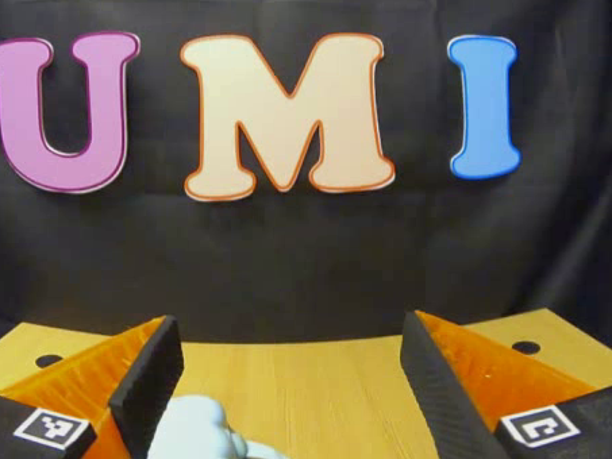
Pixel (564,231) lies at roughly 82.7cm from the camera.
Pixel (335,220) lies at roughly 70.7cm from the camera.
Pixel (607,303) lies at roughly 86.3cm from the camera.
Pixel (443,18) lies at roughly 60.9cm from the camera.
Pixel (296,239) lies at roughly 70.8cm from the camera.
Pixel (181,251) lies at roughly 68.3cm from the camera.
